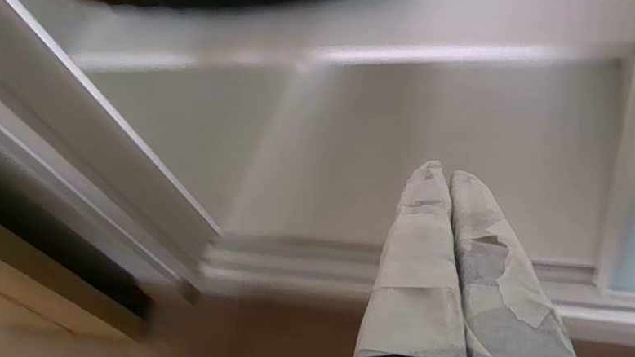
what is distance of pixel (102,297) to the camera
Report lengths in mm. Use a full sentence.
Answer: Seen from the camera, pixel (102,297) lies at a depth of 1021 millimetres.
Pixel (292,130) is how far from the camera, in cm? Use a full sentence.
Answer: The range from the camera to pixel (292,130) is 119 centimetres.
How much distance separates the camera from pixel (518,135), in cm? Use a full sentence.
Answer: Pixel (518,135) has a depth from the camera of 99 centimetres.
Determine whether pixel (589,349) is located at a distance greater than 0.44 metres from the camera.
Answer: yes
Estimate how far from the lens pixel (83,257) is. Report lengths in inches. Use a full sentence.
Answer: Looking through the camera, pixel (83,257) is about 40 inches away.
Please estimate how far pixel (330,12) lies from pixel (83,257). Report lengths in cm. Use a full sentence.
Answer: In the real scene, pixel (330,12) and pixel (83,257) are separated by 66 centimetres, point to point.
